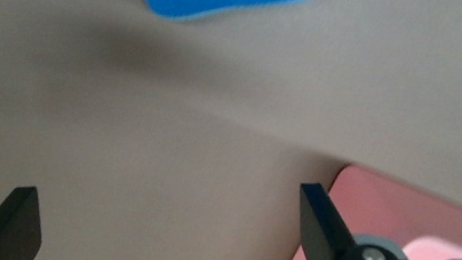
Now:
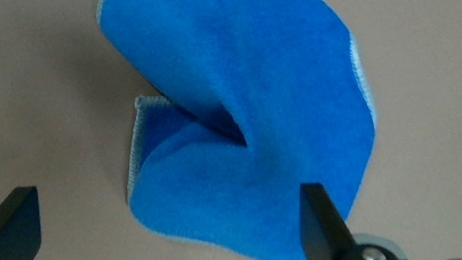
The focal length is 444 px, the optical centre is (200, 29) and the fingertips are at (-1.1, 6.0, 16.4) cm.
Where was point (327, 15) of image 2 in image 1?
out of view
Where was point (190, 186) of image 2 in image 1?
out of view
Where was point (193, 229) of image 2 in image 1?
out of view
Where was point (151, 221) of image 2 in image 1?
[166, 7]
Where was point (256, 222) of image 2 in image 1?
out of view
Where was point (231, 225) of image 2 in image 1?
out of view
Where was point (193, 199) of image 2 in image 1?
out of view
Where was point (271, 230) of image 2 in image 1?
out of view
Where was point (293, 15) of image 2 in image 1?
out of view
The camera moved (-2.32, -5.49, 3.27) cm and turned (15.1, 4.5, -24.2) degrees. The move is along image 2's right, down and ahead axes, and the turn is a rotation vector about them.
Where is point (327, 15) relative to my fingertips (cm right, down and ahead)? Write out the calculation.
Same point in image 1: out of view, so can't triangulate
Depth ≈ 24.9 cm
Right of the camera = (x − centre x) × depth ÷ focal length = (327 − 200) × 24.9 ÷ 444 = 7.1 cm
Down from the camera = (y − centre y) × depth ÷ focal length = (15 − 29) × 24.9 ÷ 444 = -0.8 cm
From the fingertips = (right, down, depth) − fingertips = (7.1, -0.8, 24.9) − (-1.1, 6.0, 16.4) = (8.2, -6.8, 8.5) cm
Would the fingertips close on that exact spot? no
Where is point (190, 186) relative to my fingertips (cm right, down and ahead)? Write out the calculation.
Same point in image 1: out of view, so can't triangulate
Depth ≈ 21.9 cm
Right of the camera = (x − centre x) × depth ÷ focal length = (190 − 200) × 21.9 ÷ 444 = -0.5 cm
Down from the camera = (y − centre y) × depth ÷ focal length = (186 − 29) × 21.9 ÷ 444 = 7.7 cm
From the fingertips = (right, down, depth) − fingertips = (-0.5, 7.7, 21.9) − (-1.1, 6.0, 16.4) = (0.6, 1.7, 5.5) cm
Would the fingertips close on that exact spot? no
